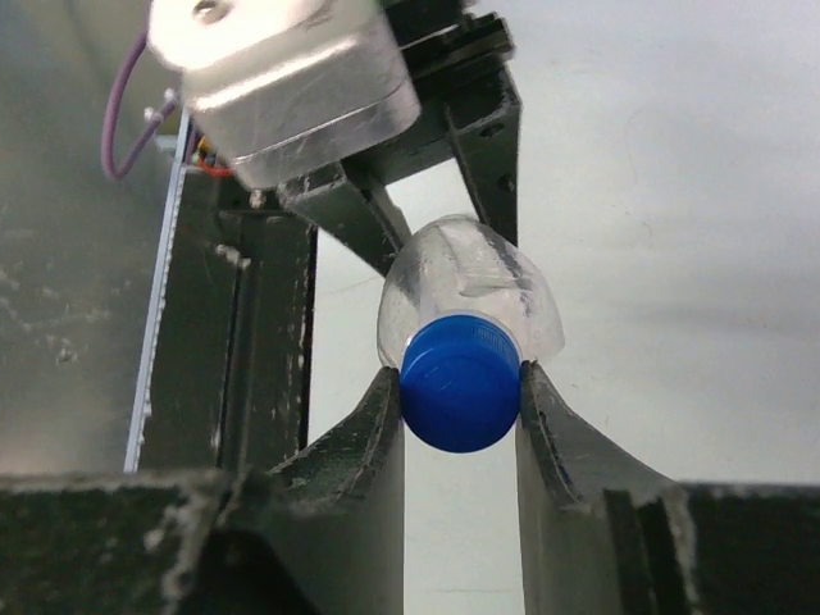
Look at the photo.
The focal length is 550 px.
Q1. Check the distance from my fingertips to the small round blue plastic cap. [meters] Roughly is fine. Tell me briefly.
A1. Approximately 0.03 m.

